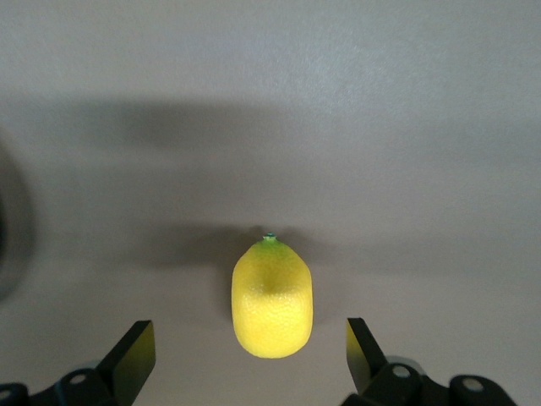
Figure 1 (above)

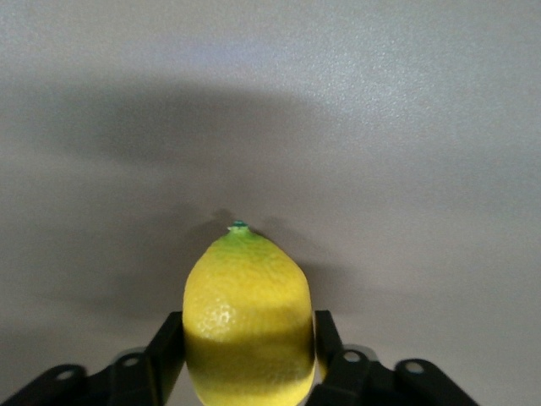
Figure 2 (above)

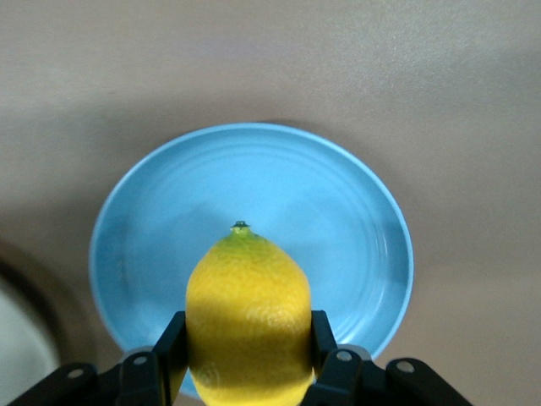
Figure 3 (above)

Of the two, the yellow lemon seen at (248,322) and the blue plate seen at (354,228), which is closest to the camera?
yellow lemon

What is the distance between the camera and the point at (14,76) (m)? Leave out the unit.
0.195

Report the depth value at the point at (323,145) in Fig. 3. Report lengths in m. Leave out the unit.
0.187

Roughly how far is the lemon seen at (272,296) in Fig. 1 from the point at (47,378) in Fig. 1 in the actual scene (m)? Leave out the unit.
0.247

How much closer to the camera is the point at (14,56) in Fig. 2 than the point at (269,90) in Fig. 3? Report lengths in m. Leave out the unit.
0.049

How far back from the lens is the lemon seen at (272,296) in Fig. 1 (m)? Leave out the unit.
0.216

